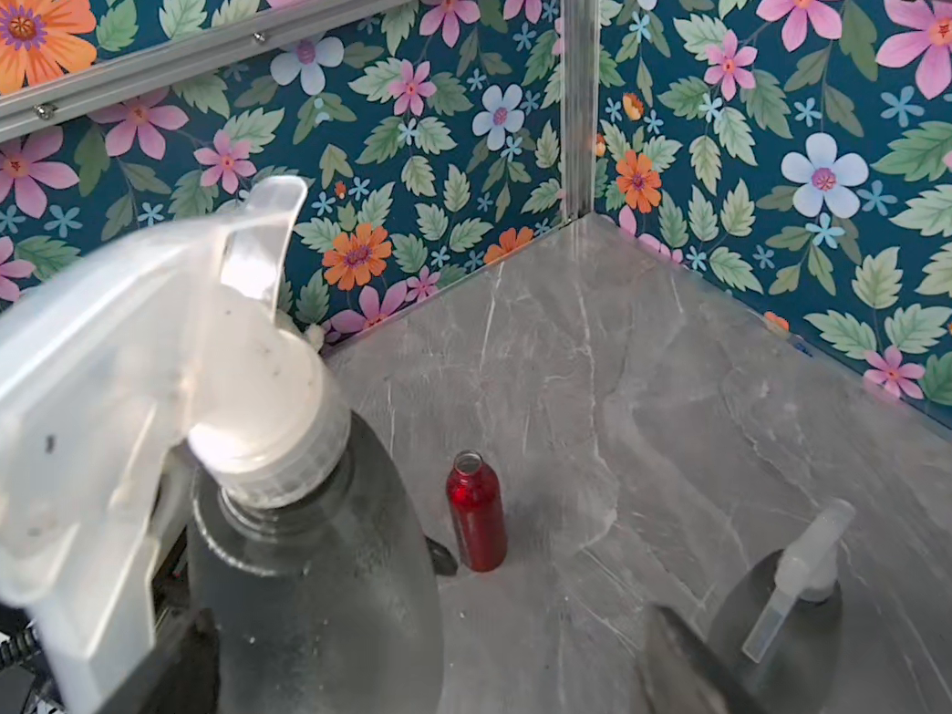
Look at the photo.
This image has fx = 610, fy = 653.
> Along the approach vector, what's the offset from the TCP to the whitish spray nozzle at (809, 556)? Answer in millimetres.
190
> Operator check: the small red bottle left or right of TCP?
right
> Give the depth of the small red bottle relative to the camera. Answer in millimetres.
520
> How far left/right must the TCP travel to sit in line with the whitish spray nozzle at (809, 556)? Answer in millimetres.
right 225
